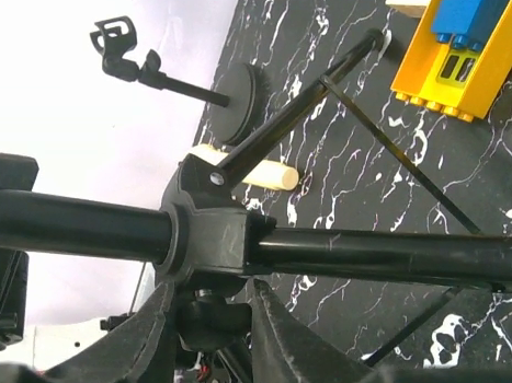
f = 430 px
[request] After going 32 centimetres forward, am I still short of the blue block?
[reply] no
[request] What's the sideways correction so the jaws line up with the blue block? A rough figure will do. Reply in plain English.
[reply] Around 17 centimetres right.
